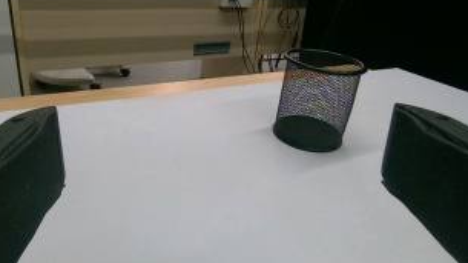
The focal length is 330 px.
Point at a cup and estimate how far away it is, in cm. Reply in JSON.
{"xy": [324, 73], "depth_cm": 33.9}
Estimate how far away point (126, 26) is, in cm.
150.9
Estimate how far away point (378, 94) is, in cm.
56.8
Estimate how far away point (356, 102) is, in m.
0.53
